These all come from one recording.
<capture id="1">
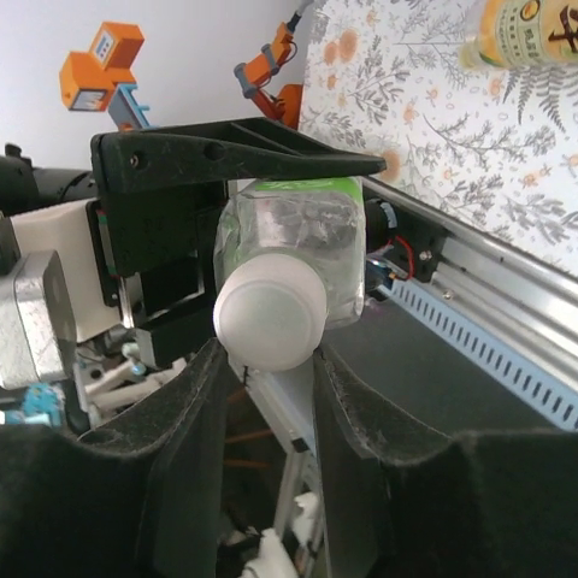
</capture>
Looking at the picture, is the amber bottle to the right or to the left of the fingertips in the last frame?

Right

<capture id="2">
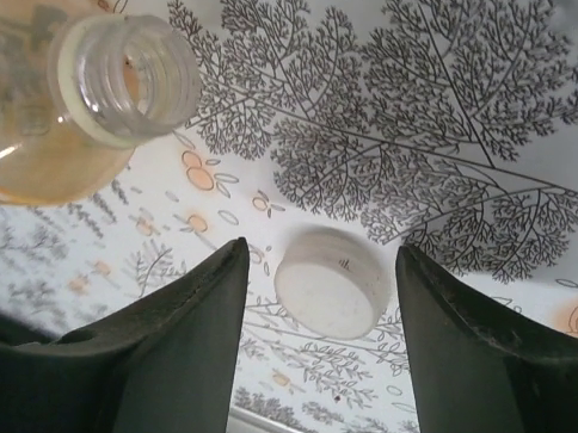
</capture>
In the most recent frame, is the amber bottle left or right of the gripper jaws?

Left

